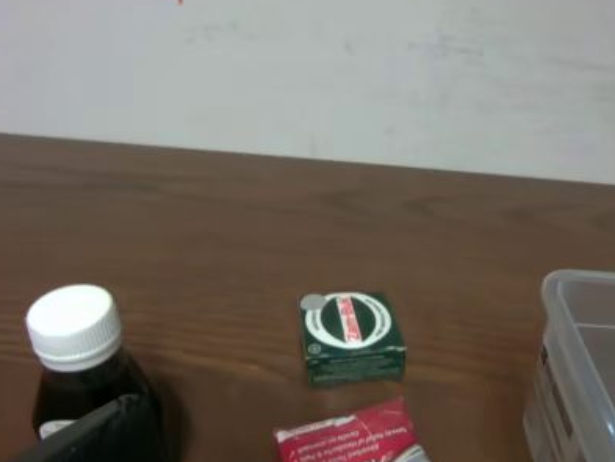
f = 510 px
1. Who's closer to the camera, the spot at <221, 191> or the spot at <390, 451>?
That would be the spot at <390, 451>.
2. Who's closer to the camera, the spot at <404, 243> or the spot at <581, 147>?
That would be the spot at <404, 243>.
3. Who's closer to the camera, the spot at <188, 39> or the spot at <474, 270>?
That would be the spot at <474, 270>.
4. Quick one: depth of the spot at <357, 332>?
That's 0.325 m.
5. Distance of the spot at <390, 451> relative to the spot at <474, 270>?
About 0.231 m.
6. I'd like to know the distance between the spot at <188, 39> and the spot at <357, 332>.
roughly 0.397 m
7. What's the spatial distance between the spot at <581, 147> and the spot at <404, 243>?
Close to 0.278 m.
